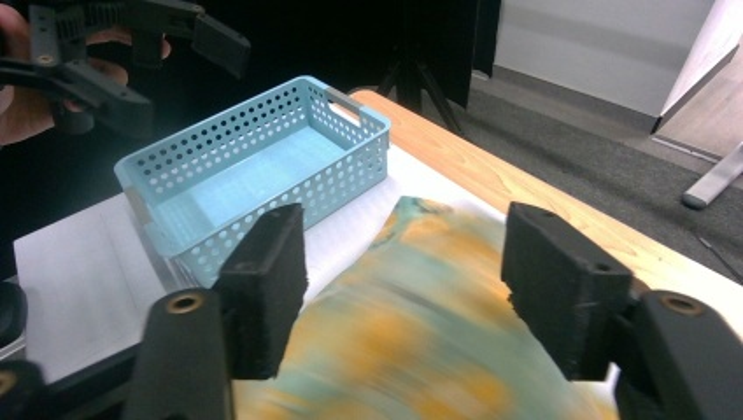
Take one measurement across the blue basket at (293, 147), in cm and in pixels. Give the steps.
True size ~ 29.1 cm
Opposite edges: (148, 232), (367, 107)
Apparent size = sqrt((367 - 148)**2 + (232 - 107)**2) = 252 px
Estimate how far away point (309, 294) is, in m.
0.41
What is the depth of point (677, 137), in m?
1.44
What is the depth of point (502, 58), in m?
1.83
